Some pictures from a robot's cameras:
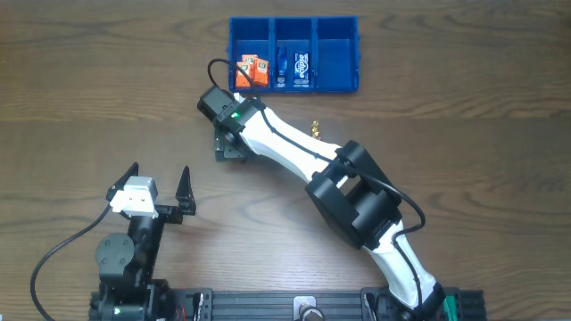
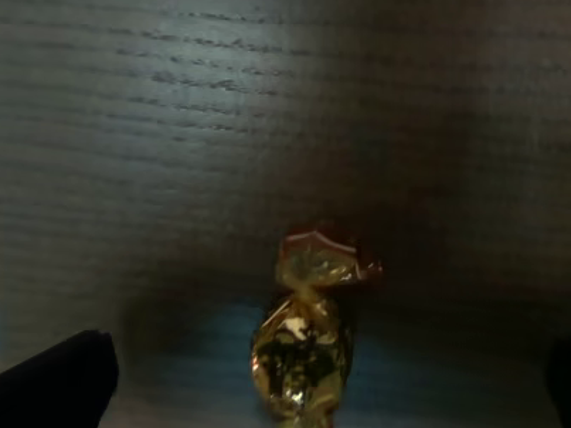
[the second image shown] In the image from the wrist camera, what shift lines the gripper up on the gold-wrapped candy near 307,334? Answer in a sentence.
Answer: The sideways and vertical offset from the gripper's axis to the gold-wrapped candy near 307,334 is 0.2 in to the left and 0.3 in up.
